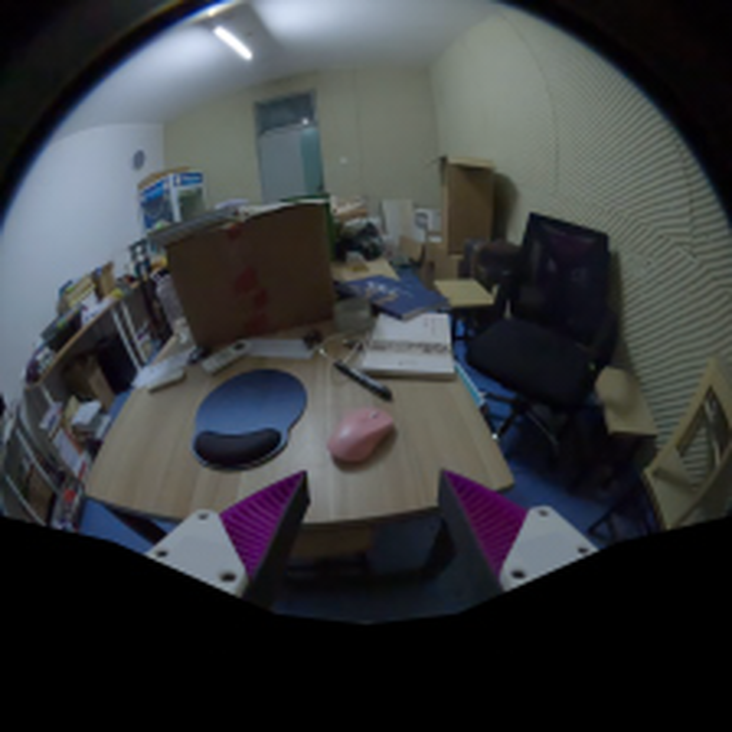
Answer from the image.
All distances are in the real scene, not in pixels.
Pixel [498, 210] and pixel [191, 410]: distance? Round it.
My estimate is 98 in.
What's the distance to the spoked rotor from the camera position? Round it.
I'd need a view that shows the spoked rotor, and this one doesn't.
Is the mousepad more remote from the camera than pixel [331, 142]?
No.
Depth check: is pixel [279, 240] in front of the pink mouse from the camera's point of view?
No.
